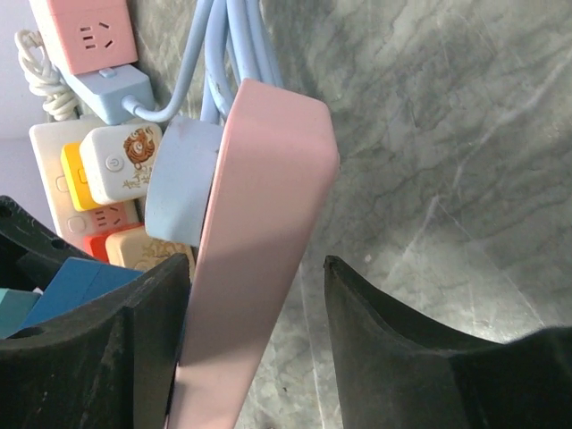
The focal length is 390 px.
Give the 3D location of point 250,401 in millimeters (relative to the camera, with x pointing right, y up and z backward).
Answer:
(-29, -152, -314)

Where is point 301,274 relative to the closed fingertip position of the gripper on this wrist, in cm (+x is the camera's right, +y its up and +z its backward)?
(2.0, -1.6, -7.2)

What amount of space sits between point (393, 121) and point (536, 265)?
0.230 ft

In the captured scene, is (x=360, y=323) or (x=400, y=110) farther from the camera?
(x=400, y=110)

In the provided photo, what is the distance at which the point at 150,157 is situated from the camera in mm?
302

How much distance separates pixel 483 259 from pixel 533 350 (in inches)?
4.44

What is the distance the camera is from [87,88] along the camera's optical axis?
28.3 centimetres

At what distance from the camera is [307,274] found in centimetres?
21.7

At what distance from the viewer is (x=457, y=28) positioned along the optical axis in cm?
12.6

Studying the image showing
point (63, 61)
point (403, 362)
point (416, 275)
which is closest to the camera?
point (403, 362)

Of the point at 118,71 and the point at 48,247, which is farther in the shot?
the point at 118,71

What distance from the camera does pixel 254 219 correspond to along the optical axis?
0.327 ft

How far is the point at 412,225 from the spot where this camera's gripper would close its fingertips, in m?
0.064

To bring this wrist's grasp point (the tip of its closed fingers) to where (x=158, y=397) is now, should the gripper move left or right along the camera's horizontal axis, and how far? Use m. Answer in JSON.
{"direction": "left", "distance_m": 0.024}

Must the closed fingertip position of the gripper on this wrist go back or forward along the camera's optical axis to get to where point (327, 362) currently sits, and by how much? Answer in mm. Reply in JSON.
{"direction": "forward", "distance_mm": 73}

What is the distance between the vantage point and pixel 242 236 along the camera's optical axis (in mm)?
102

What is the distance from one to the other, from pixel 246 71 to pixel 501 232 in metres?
0.110

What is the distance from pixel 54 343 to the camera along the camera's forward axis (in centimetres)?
6.0

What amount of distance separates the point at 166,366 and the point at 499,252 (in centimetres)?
11.4

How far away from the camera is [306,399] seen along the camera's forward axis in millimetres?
248

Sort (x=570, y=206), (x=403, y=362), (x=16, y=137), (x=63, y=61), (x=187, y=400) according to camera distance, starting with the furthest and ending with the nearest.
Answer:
1. (x=16, y=137)
2. (x=63, y=61)
3. (x=187, y=400)
4. (x=570, y=206)
5. (x=403, y=362)

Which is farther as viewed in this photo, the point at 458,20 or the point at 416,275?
the point at 416,275

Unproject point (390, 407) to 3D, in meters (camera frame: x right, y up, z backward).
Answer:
(0.018, -0.033, -0.066)

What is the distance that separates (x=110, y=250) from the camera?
31.3 centimetres

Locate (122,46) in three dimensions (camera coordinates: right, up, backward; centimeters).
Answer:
(-13.2, 13.6, -30.6)

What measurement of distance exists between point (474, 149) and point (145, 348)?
11.8 cm

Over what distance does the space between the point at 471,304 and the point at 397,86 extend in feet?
0.281
